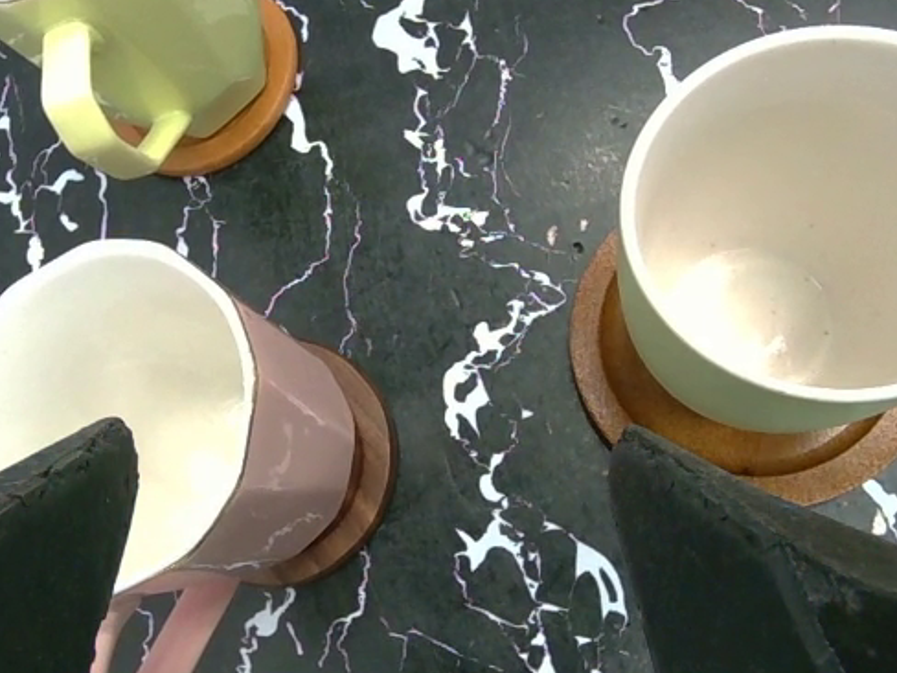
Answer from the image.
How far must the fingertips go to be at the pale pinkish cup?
About 94 mm from the pale pinkish cup.
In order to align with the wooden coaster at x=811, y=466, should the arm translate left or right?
Right, I think.
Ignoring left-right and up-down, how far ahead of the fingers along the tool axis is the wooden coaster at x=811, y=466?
41 mm from the fingertips.
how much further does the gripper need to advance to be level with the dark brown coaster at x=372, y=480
About 57 mm.
